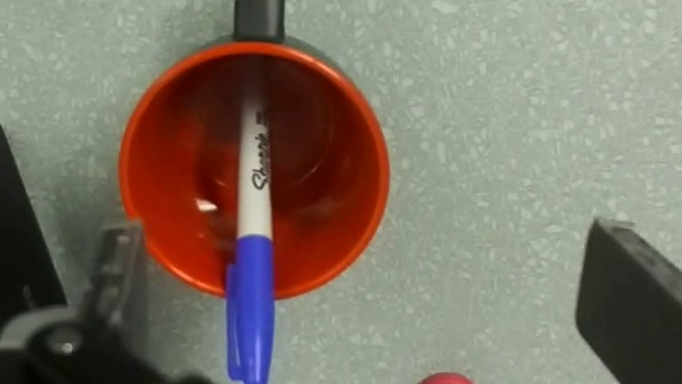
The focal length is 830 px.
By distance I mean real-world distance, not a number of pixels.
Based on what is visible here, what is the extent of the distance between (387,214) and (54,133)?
14.9 centimetres

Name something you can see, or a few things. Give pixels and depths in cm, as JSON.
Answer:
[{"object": "mug", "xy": [344, 195], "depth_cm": 30.5}, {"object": "pen", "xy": [253, 257], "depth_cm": 27.3}]

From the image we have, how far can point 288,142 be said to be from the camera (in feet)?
1.12

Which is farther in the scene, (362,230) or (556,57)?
(556,57)

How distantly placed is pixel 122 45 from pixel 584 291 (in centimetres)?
22.9

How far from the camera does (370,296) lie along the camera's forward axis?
0.38 m

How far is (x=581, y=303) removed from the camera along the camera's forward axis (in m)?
0.17

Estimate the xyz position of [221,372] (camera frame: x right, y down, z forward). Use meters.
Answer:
(-0.056, 0.084, 0.383)

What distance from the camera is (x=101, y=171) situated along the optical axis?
1.155 ft

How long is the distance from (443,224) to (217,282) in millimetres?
122

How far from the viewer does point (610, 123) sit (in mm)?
358

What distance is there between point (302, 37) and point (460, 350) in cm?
15.7

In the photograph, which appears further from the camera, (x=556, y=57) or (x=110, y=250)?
(x=556, y=57)

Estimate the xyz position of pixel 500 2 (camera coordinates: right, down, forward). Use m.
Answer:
(0.062, -0.075, 0.340)

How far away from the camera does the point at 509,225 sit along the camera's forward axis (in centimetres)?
36.9

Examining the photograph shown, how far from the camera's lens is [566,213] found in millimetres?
369

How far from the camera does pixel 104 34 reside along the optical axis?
1.095 feet

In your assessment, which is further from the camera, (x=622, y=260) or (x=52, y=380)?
(x=622, y=260)
